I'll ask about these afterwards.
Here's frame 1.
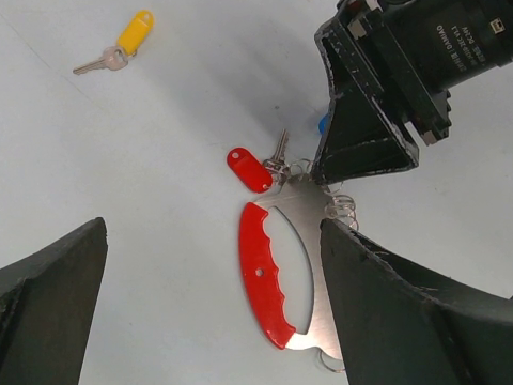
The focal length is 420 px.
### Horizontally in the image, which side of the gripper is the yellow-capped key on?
left

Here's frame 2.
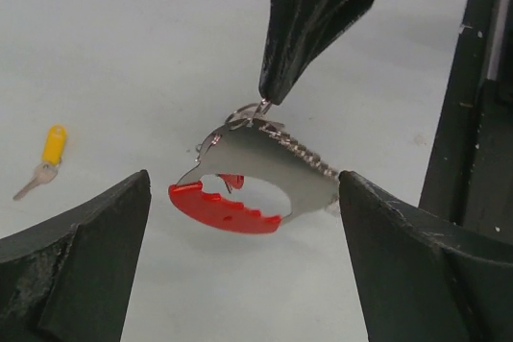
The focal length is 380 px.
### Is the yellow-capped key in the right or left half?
left

